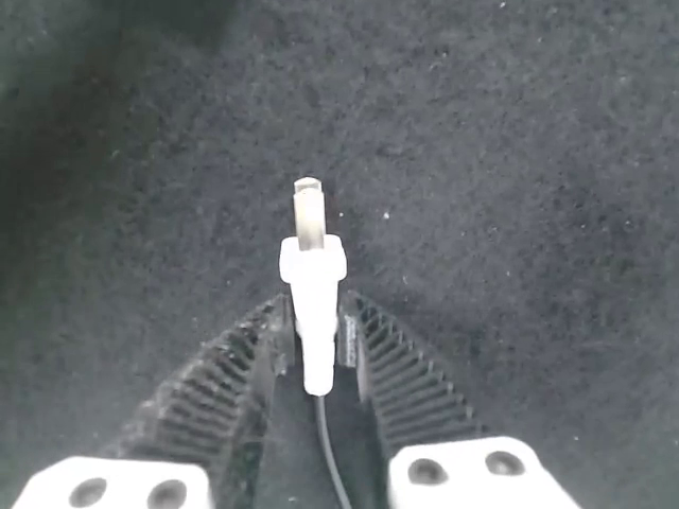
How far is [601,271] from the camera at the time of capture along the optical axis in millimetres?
134

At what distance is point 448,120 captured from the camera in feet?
0.40

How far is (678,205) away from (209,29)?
132mm

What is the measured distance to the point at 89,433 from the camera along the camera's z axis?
0.13 meters

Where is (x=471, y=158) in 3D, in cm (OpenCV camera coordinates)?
(3.6, -2.3, 12.5)

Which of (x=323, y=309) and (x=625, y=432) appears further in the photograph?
(x=625, y=432)

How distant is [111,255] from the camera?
121 mm

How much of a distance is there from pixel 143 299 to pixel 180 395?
4.2 cm

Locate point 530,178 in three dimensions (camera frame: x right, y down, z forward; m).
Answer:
(0.052, -0.018, 0.127)

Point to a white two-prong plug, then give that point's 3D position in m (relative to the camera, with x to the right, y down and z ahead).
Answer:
[310, 265], at (-0.005, 0.004, 0.109)

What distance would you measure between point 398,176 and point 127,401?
9.3cm

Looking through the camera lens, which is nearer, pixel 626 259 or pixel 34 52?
pixel 34 52

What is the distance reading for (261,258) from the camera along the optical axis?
0.410 feet

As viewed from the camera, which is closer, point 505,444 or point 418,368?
point 505,444

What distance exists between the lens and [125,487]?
0.07 meters

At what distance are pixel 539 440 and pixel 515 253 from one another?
5.6 cm

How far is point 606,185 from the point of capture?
0.425ft

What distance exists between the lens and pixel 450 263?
129 millimetres
